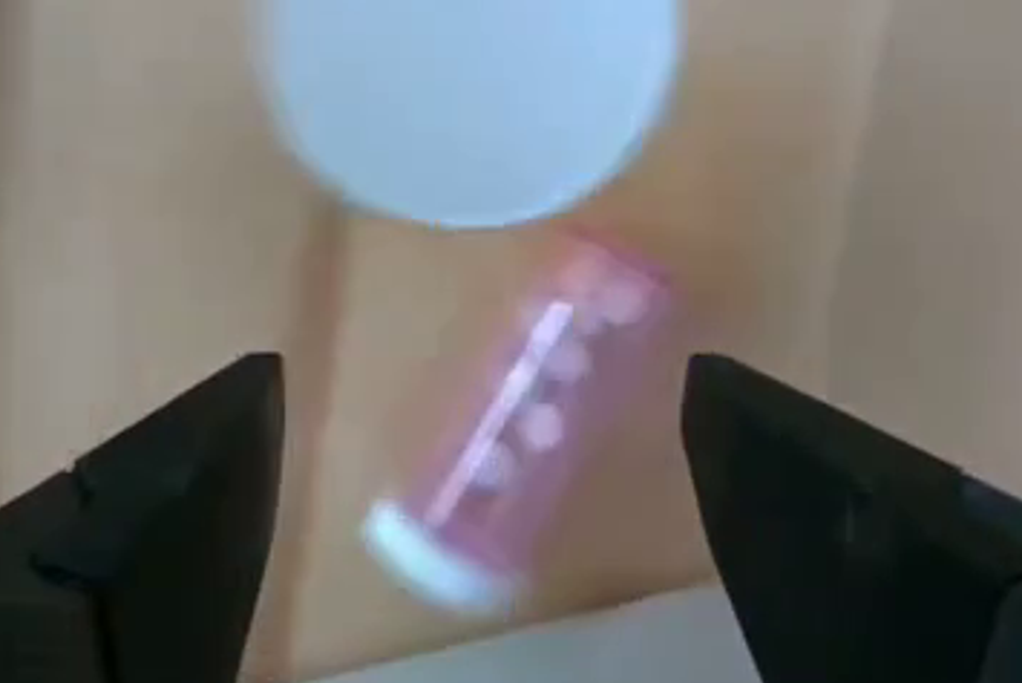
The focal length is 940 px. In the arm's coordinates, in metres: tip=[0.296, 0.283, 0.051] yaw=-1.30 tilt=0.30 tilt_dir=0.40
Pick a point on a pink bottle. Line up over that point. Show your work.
Pink bottle: at (519, 419)
Where the gripper would land: (489, 326)
Offset right in the picture ≈ 0.006 m
Offset up in the picture ≈ -0.017 m
Picture right, in the arm's axes = (cos(yaw), sin(yaw)) = (cos(-1.30), sin(-1.30)) = (0.267, -0.964)
Picture up, in the arm's axes = (-sin(yaw), cos(yaw)) = (0.964, 0.267)
Move = offset right × picture right + offset up × picture up = 0.006 × (0.267, -0.964) + (-0.017) × (0.964, 0.267) = (-0.015, -0.010) m
New position = tip + move = (0.296, 0.283) + (-0.015, -0.010) = (0.281, 0.273) m
Length of the move = √((-0.015)² + (-0.010)²) = 0.018 m
Already lined up (within 0.02 m)? 0.018 < 0.02, so yes
